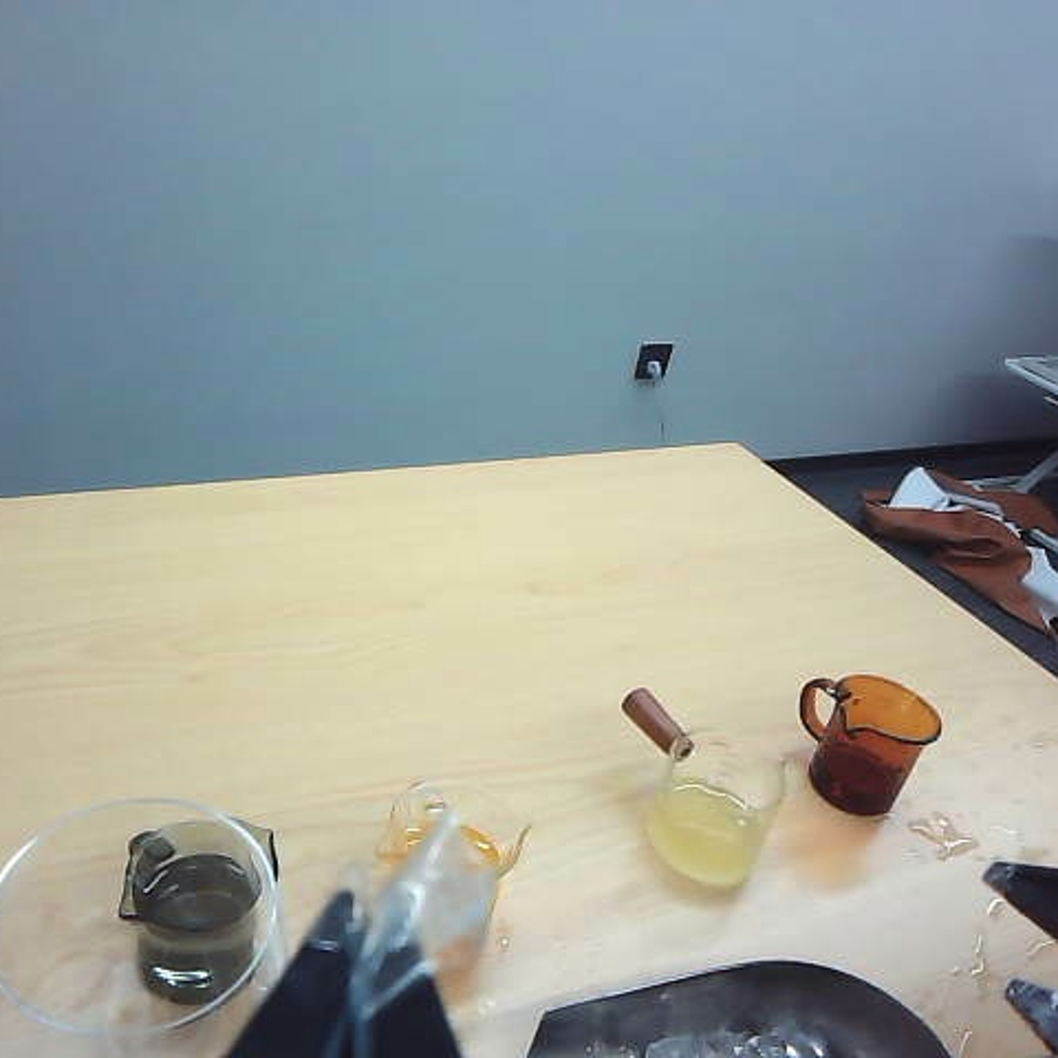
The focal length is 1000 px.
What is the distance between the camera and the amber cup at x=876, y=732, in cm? Approx. 55.2 centimetres.
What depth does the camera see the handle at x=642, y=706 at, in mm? Approx. 569 millimetres.
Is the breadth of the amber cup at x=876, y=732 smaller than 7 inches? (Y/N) Y.
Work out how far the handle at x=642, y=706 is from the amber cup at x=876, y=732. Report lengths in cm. Approx. 12.6 centimetres.
